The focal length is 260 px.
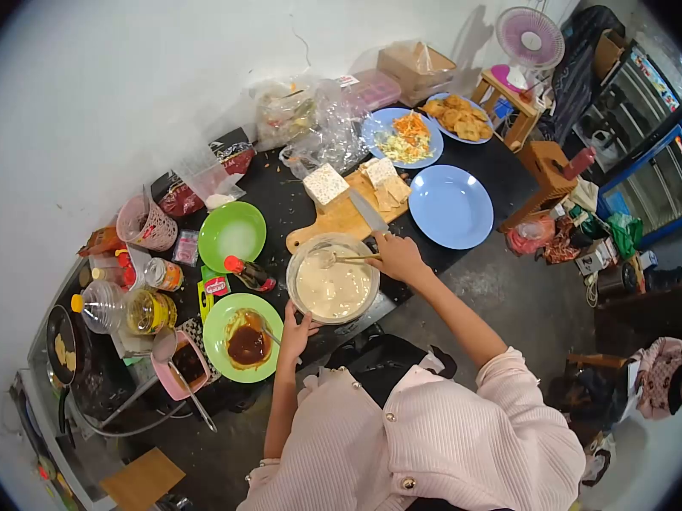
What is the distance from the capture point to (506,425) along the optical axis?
16.2cm

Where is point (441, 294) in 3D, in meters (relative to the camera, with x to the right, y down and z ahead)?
(0.158, 0.060, 0.387)

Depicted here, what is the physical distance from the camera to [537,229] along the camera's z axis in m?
1.302

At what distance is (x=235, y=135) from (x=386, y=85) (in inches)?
19.72

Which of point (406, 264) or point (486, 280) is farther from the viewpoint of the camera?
point (486, 280)

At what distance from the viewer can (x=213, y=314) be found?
53.2 centimetres

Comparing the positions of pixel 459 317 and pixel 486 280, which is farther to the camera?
pixel 486 280

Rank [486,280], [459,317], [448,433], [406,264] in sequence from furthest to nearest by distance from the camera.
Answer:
[486,280] → [406,264] → [459,317] → [448,433]

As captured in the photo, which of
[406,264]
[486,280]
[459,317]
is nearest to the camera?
[459,317]

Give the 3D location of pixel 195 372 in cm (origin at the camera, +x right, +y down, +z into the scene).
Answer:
(-34.1, 27.3, 49.9)

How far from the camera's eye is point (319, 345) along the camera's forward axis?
1.783ft

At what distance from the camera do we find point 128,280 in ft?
1.611

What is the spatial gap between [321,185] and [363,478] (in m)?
0.519

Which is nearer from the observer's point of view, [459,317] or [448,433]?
[448,433]

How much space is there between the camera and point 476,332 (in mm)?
346

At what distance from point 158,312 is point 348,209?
1.664ft

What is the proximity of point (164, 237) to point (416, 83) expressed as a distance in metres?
0.827

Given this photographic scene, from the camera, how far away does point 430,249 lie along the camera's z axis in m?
0.594

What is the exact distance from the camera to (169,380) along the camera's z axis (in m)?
0.448

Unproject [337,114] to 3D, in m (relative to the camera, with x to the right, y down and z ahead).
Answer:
(-0.007, -0.348, 0.577)

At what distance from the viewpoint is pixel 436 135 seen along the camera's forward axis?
0.651 metres

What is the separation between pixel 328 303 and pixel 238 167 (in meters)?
0.407

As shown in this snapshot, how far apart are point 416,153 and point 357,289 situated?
0.387 meters
